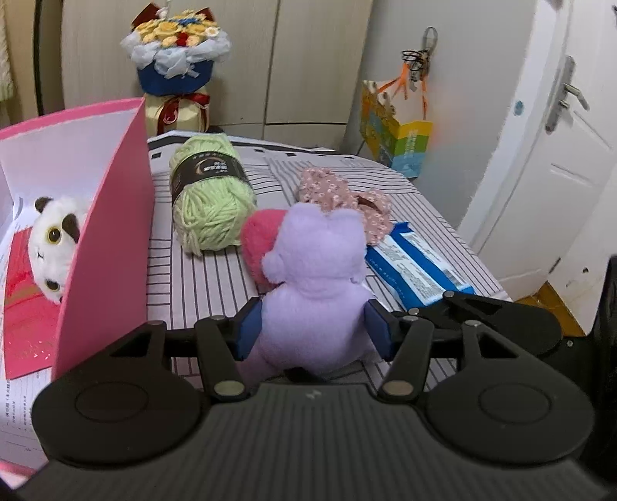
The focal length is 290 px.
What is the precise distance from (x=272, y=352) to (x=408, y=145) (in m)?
0.675

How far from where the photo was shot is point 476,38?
484mm

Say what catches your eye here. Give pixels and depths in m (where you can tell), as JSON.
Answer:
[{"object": "pink plush heart", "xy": [257, 246], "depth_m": 0.195}, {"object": "purple plush toy", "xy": [314, 292], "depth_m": 0.146}, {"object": "pink box", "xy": [112, 231], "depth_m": 0.125}, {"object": "green yarn ball", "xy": [210, 200], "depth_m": 0.206}, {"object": "blue packet", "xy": [417, 265], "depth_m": 0.249}, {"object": "white panda plush", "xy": [53, 246]}]

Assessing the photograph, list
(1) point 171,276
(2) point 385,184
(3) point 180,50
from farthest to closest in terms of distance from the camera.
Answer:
(3) point 180,50, (2) point 385,184, (1) point 171,276

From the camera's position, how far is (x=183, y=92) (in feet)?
1.926

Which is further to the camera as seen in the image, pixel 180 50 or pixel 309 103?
pixel 309 103

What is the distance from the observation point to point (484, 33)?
458 mm

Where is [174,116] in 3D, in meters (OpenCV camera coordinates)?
(-0.344, -0.305, 0.621)

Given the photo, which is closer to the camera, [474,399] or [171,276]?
[474,399]

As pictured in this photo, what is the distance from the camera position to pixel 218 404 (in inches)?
2.03

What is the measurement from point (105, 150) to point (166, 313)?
0.587ft

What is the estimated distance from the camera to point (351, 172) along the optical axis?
1.369 feet

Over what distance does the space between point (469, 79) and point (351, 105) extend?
571 millimetres

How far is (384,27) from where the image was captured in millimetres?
809

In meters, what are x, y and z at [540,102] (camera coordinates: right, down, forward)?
(0.536, -0.316, 0.457)

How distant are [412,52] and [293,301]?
79.5cm

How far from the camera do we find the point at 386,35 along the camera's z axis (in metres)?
0.812

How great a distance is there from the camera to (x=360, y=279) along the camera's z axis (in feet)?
0.537
